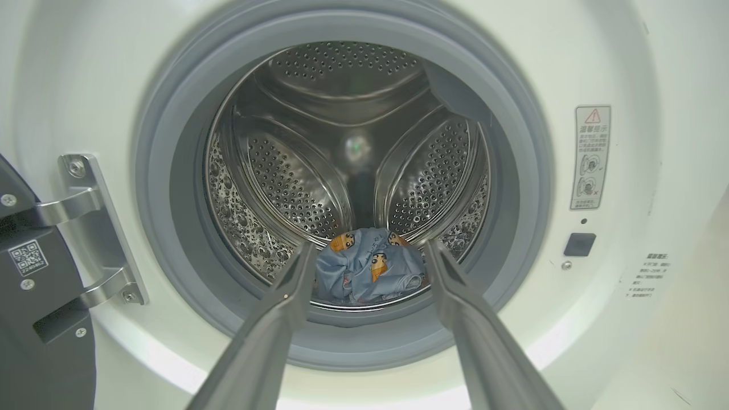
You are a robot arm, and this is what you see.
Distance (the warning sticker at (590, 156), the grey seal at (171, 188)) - 11.9 inches
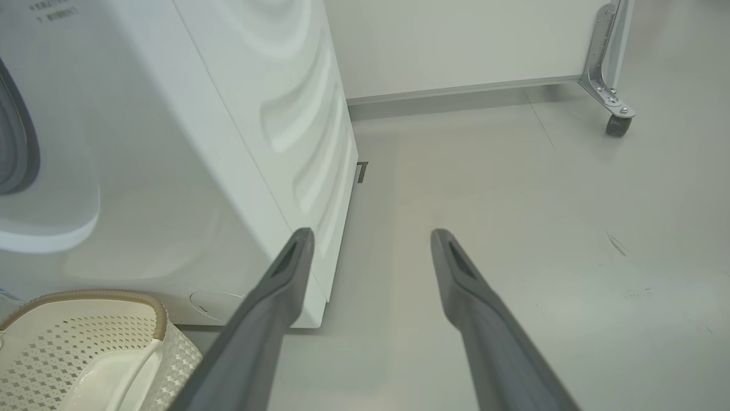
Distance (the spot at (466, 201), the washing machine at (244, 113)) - 18.8 inches
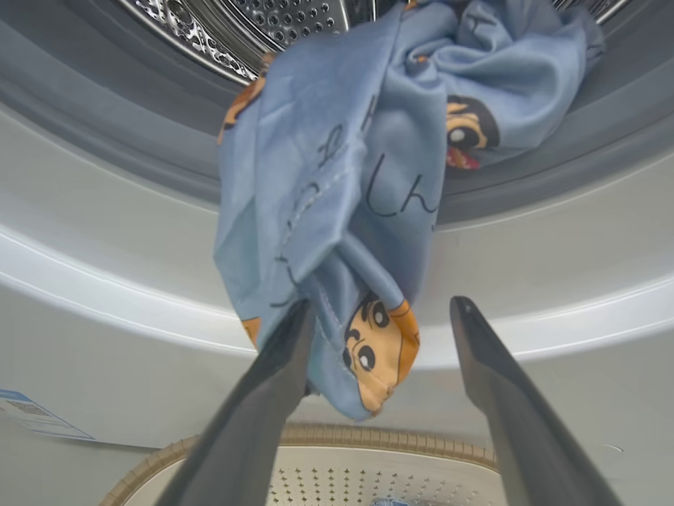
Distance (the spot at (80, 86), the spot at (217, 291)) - 4.4 inches
